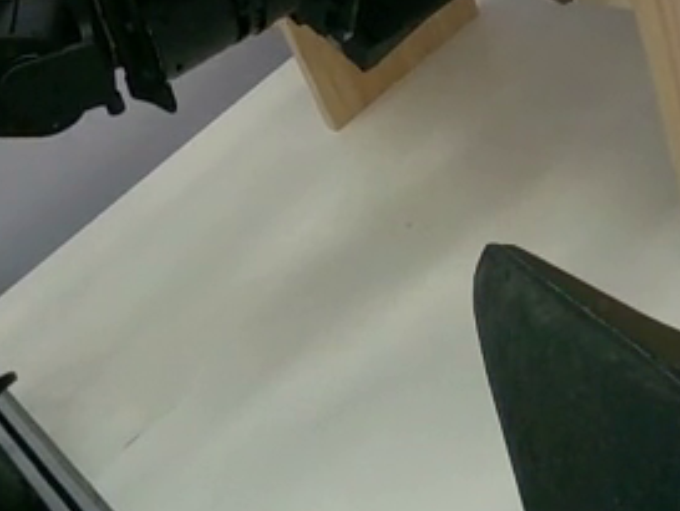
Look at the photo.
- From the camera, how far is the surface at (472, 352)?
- 67 cm
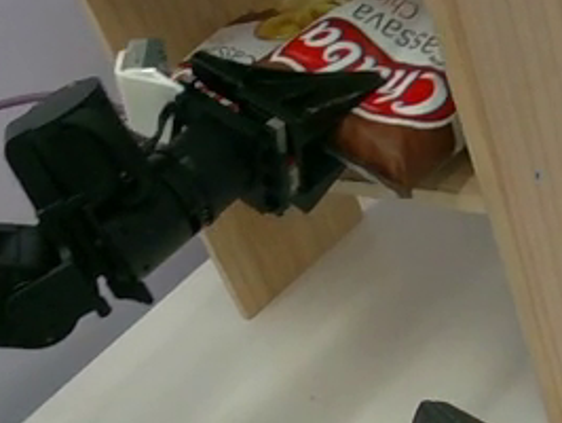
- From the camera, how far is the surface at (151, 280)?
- 108 cm
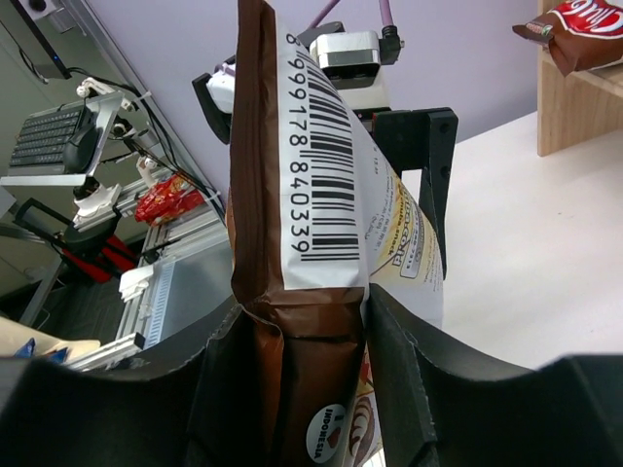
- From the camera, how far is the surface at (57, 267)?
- 276 cm
